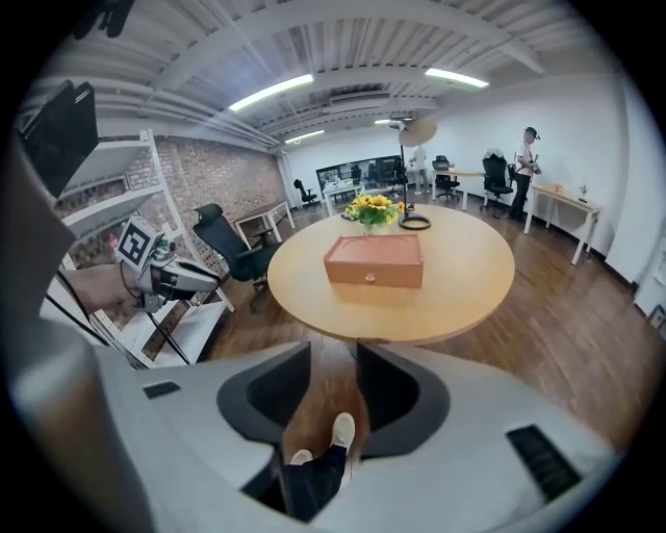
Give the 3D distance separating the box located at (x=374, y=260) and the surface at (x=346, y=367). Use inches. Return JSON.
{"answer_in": 32.6}

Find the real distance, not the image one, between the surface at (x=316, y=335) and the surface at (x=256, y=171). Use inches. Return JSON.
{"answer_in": 172.0}

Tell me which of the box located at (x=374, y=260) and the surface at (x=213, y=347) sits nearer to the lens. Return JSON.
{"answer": "box located at (x=374, y=260)"}

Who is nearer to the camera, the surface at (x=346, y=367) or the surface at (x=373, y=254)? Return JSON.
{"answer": "surface at (x=373, y=254)"}

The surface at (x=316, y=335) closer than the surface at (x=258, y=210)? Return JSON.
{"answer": true}

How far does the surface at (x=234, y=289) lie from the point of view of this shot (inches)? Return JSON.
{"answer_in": 77.1}

